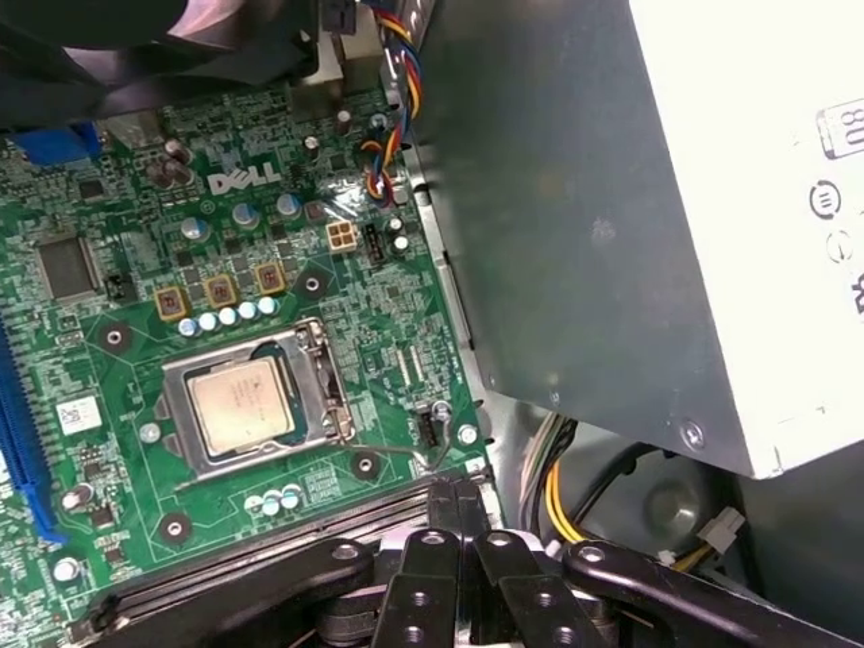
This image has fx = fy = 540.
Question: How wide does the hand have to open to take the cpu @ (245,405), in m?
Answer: Close to 0.033 m.

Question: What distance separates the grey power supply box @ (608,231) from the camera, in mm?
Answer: It's about 107 mm away.

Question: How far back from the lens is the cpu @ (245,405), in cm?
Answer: Looks like 20.1 cm.

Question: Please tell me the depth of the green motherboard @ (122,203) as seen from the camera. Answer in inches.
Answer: Approximately 7.8 in.

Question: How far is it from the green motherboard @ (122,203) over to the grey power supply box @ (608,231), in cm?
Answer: Roughly 17.9 cm.

